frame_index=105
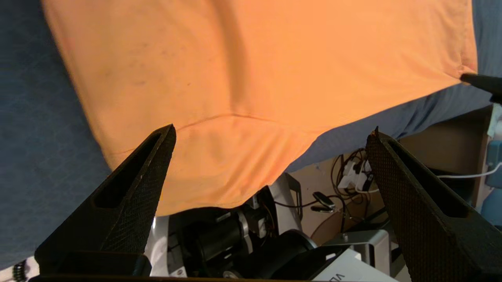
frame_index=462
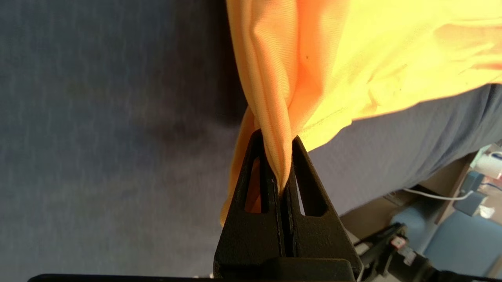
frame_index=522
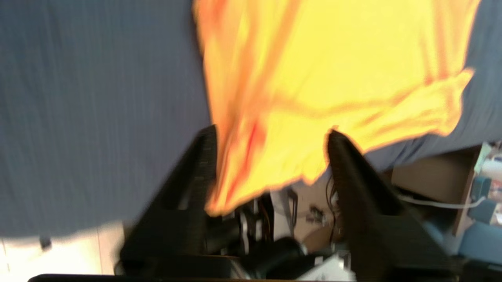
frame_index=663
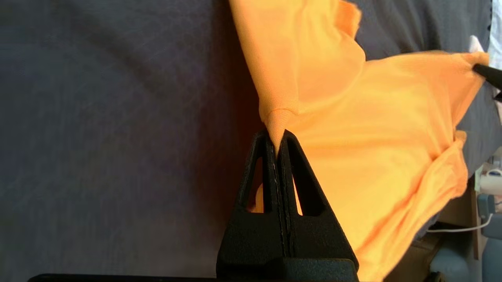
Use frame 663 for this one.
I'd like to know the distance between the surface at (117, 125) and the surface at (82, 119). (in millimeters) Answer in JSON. {"value_mm": 15}
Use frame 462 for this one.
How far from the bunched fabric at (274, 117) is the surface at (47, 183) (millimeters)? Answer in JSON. {"value_mm": 87}
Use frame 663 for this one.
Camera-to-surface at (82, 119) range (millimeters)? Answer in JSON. {"value_mm": 114}
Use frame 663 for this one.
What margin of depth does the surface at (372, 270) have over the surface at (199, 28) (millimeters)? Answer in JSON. {"value_mm": 140}
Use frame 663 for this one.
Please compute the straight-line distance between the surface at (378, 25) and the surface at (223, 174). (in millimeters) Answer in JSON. {"value_mm": 288}
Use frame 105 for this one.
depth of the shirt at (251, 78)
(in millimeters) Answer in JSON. {"value_mm": 198}
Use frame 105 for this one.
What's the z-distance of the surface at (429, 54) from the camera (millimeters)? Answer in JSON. {"value_mm": 366}
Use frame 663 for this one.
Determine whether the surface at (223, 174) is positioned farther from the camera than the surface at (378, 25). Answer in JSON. {"value": false}
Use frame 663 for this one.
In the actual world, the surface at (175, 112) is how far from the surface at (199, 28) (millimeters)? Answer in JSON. {"value_mm": 53}
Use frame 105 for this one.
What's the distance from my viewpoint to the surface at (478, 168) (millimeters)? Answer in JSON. {"value_mm": 1047}
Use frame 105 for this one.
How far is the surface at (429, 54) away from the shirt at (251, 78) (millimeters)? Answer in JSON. {"value_mm": 316}
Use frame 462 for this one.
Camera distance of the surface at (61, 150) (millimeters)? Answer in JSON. {"value_mm": 92}
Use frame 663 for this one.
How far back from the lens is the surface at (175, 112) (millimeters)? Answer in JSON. {"value_mm": 144}
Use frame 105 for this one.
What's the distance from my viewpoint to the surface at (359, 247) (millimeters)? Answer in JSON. {"value_mm": 451}
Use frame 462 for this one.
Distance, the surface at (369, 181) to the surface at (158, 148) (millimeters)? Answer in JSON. {"value_mm": 274}
